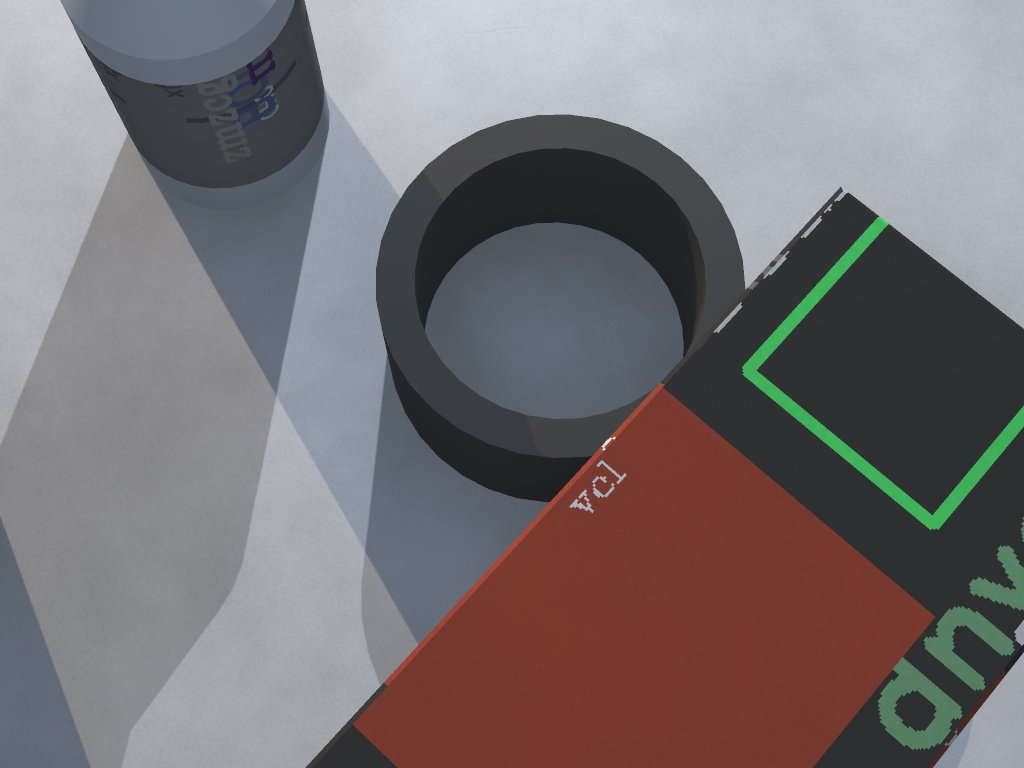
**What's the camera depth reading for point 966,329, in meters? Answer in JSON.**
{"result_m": 0.203}

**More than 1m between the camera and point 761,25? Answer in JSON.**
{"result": false}

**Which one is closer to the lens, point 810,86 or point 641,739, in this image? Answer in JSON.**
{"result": "point 641,739"}

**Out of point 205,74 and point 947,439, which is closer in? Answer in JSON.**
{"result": "point 947,439"}

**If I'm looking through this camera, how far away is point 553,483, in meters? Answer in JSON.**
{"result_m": 0.384}

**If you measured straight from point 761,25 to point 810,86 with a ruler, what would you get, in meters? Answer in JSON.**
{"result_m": 0.026}

